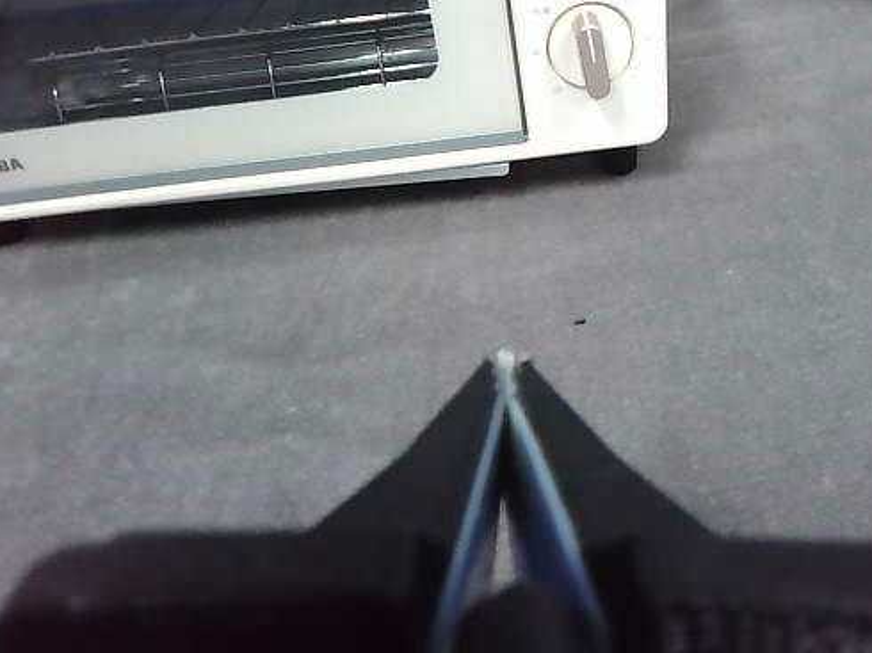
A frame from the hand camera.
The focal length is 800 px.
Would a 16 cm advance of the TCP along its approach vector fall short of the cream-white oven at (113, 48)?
yes
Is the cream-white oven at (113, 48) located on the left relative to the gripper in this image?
yes
